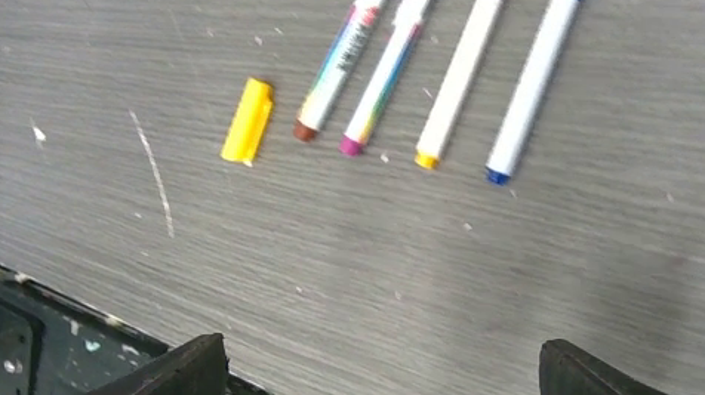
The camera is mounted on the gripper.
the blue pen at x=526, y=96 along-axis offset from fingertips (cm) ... 11
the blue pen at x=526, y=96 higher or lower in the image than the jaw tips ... higher
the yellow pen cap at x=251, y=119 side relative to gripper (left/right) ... left
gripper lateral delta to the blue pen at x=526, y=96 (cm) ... right by 5
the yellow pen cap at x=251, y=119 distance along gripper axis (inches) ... 6
